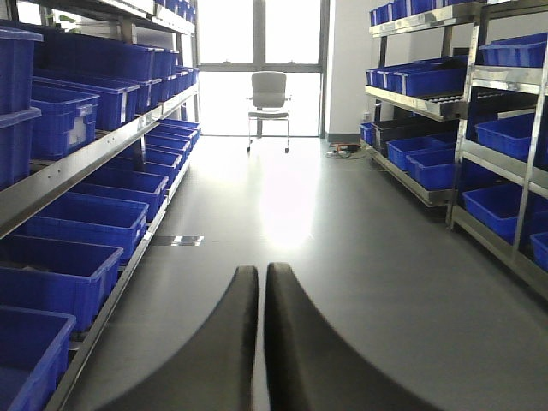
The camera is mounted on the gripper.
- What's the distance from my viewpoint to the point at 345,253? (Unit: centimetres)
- 232 cm.
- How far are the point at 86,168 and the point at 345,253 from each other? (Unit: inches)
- 59 in.
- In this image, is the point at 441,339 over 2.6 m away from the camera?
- No.
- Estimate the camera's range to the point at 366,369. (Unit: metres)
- 0.07 m.
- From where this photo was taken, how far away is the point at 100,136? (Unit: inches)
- 55 in.
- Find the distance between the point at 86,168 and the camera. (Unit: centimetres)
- 126 cm.
